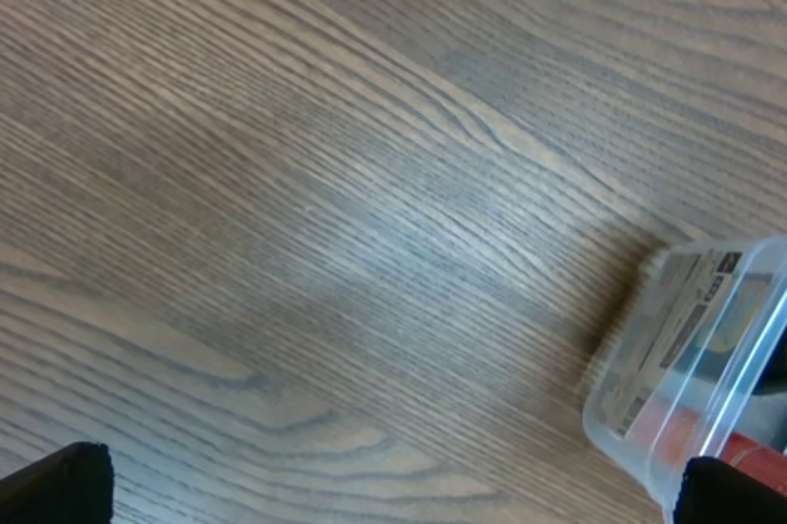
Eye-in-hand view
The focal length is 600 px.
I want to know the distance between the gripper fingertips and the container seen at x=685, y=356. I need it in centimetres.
17.7 centimeters.
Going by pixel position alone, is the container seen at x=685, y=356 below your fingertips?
No.
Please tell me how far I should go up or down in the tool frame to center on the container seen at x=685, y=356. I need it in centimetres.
6.0 centimeters down.
